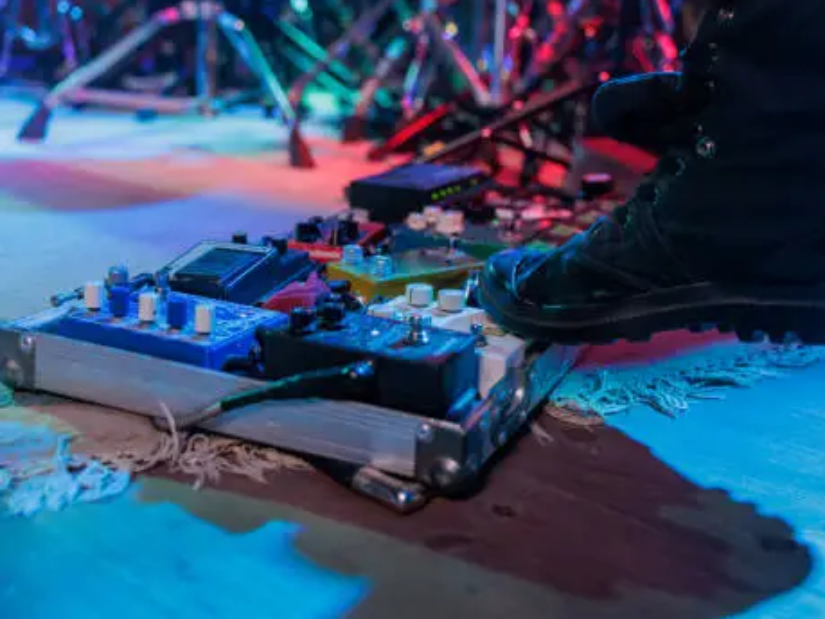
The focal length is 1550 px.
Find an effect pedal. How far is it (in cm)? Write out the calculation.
Position in the image: (166, 324)
Edges: (56, 319), (283, 324)
Size in pixels = sqrt((283 - 56)^2 + (324 - 319)^2) = 227 px
Physical size ≈ 14.2 cm
Distance from the camera = focal length * physical size / size in pixels = 1550 * 14.2 / 227 = 97.0 cm
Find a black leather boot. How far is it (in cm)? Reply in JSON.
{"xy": [746, 186], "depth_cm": 92.9}
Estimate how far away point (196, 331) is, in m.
0.960
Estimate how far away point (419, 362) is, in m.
0.890
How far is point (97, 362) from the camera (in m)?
0.967
